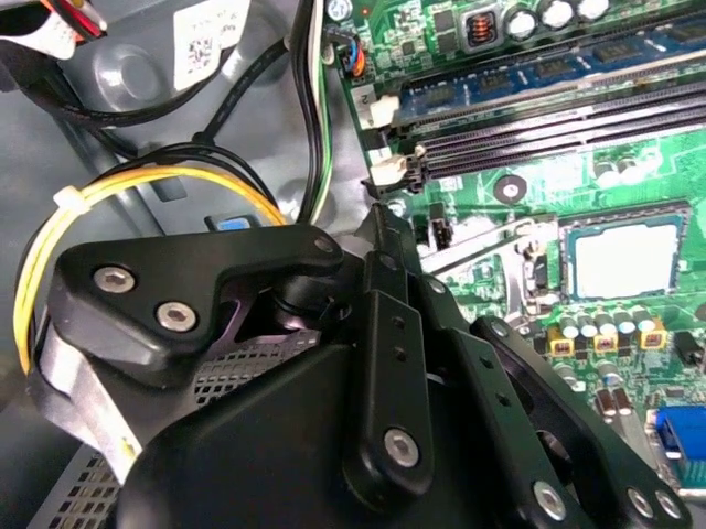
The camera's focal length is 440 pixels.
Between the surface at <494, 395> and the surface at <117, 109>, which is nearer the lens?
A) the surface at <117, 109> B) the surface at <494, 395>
B)
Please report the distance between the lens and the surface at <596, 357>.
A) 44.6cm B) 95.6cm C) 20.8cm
C)
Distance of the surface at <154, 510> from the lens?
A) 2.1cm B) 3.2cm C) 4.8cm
C)
